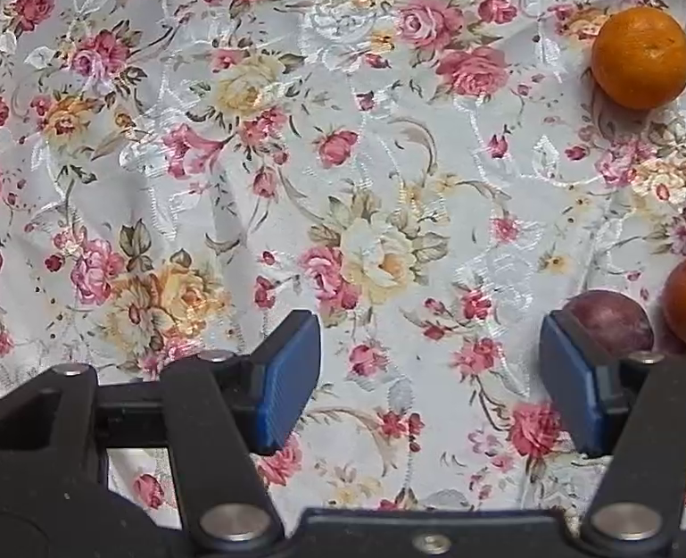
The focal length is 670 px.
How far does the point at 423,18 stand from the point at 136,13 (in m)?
0.132

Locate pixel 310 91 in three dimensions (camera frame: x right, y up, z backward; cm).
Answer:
(-1.4, 7.7, -26.9)

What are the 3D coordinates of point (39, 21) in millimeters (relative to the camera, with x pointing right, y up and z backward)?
(-152, 117, -283)

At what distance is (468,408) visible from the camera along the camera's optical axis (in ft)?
0.812

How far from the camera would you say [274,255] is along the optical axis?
0.848ft

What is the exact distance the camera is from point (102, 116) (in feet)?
0.891

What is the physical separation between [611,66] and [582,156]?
4.0 centimetres

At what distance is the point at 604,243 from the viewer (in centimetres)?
25.2

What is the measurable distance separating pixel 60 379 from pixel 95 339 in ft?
0.562

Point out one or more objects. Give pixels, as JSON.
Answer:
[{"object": "dark plum", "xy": [607, 320]}]

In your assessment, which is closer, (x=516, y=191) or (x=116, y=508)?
(x=116, y=508)

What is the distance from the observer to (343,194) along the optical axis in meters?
0.262

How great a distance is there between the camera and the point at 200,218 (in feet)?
0.861

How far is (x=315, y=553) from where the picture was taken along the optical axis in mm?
61

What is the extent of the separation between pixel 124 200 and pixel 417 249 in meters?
0.121

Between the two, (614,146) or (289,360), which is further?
(614,146)

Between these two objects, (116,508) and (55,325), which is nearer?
(116,508)

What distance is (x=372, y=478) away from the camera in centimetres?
24.7
